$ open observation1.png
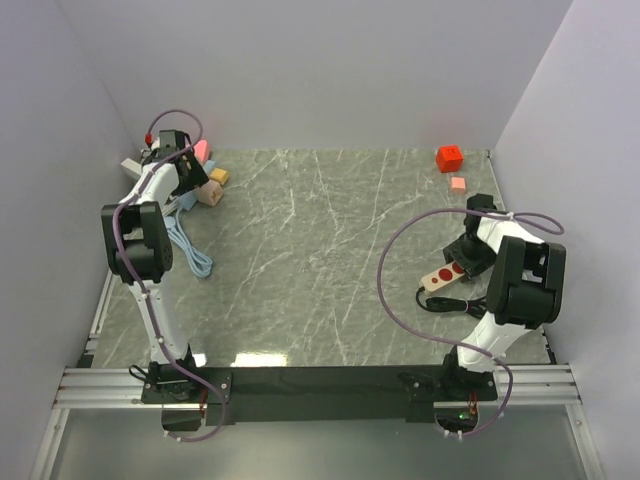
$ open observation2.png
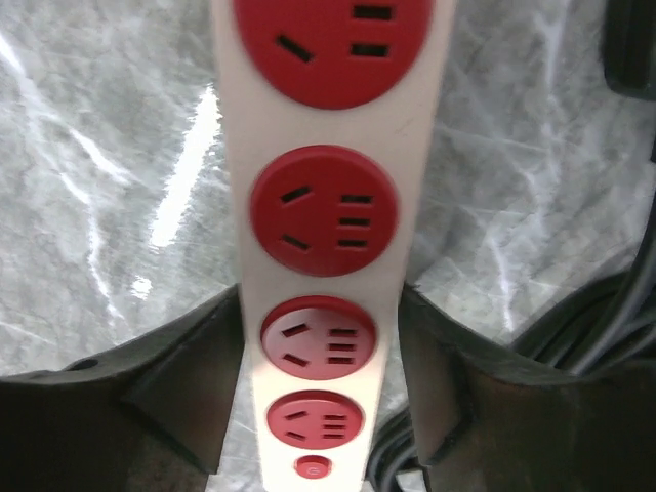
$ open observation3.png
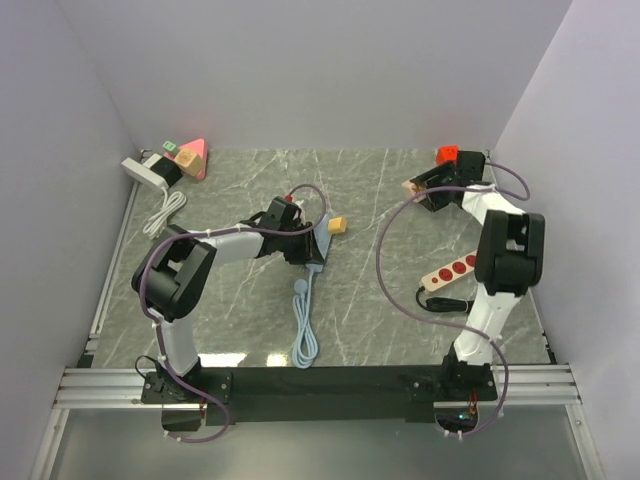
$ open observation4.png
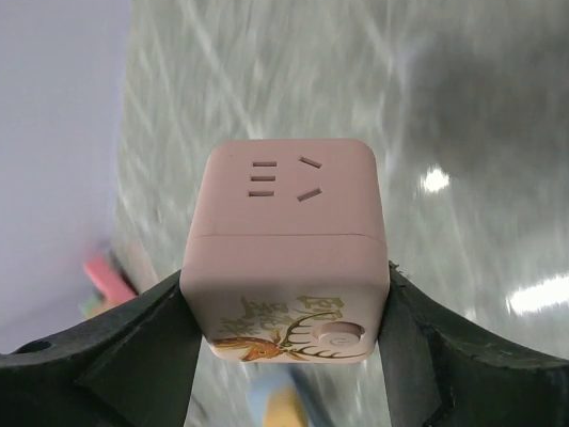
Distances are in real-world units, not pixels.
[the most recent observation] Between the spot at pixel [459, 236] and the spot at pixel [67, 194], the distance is 47 cm.
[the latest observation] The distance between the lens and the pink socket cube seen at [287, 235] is 11 cm.
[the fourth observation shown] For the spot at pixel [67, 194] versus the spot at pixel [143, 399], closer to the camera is the spot at pixel [143, 399].
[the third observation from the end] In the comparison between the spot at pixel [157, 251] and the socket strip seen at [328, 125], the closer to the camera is the socket strip seen at [328, 125].
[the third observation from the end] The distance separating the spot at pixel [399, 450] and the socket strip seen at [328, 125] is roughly 18 cm.
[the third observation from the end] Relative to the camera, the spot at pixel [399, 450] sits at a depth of 20 cm.
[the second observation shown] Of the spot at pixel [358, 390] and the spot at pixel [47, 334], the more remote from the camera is the spot at pixel [47, 334].
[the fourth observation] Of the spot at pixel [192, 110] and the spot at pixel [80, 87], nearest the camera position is the spot at pixel [192, 110].
